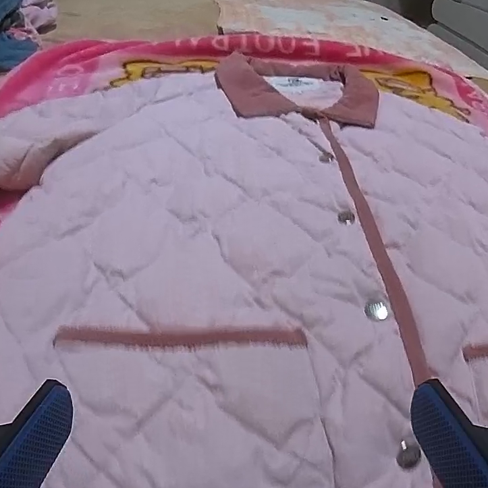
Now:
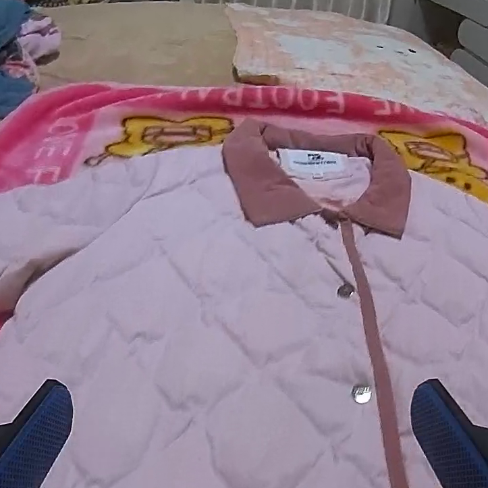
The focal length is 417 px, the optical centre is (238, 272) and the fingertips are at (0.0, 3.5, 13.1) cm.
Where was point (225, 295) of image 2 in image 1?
[222, 158]
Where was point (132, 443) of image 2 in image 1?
[145, 253]
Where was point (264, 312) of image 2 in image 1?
[256, 167]
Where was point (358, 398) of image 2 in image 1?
[343, 220]
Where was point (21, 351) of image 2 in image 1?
[48, 197]
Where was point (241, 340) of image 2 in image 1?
[238, 182]
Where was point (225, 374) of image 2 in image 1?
[227, 199]
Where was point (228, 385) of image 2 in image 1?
[230, 206]
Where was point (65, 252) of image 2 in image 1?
[85, 134]
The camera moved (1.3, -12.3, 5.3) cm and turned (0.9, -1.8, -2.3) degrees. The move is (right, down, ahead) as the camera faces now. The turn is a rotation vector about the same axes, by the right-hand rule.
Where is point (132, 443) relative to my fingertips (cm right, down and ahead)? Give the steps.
Match in image 1: (145, 253)
Lens distortion: too large to triangulate
Estimated depth ≈ 23.7 cm
Right of the camera ≈ -6.6 cm
Down from the camera ≈ 10.6 cm
From the fingertips = (right, down, depth) - fingertips = (-6.6, 10.6, 23.7) - (0.0, 3.5, 13.1) = (-6.6, 7.1, 10.6) cm
Would closing now pinch that exact spot? no
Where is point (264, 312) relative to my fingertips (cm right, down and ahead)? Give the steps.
Match in image 1: (256, 167)
Lens distortion: small
With the camera's turn undone = (256, 167) rotated by (-0.9, 1.8, 2.3) degrees = (273, 175)
Parallax in y = 175 - 312 = -137 px
Pixels from centre = 175 - 272 = -97 px
Depth = (focal length · move down - pixels from centre · move ahead) / parallax = (417 · (-12.3) - (-97) · 5.3) / (-137) = (-5129.1 - (-514.1)) / (-137) = -4615 / (-137) = 33.7 cm
Right of the camera = (x - centre x) · depth / focal length = (264 - 238) · 33.7 / 417 = 2.1 cm
Down from the camera = (y - centre y) · depth / focal length = (312 - 272) · 33.7 / 417 = 3.2 cm
From the fingertips = (right, down, depth) - fingertips = (2.1, 3.2, 33.7) - (0.0, 3.5, 13.1) = (2.1, -0.3, 20.6) cm
Would closing now pinch that exact spot? no
